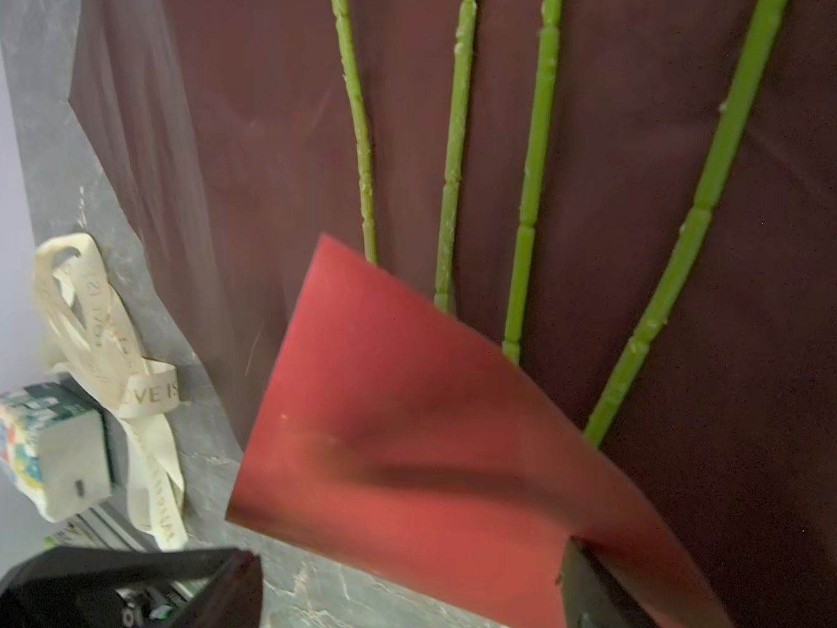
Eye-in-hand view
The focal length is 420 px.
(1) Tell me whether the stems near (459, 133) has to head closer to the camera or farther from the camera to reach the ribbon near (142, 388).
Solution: farther
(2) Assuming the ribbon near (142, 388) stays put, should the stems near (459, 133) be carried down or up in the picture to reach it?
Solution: down
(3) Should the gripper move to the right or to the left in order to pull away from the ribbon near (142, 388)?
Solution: right
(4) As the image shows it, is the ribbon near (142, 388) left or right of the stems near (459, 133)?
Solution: left
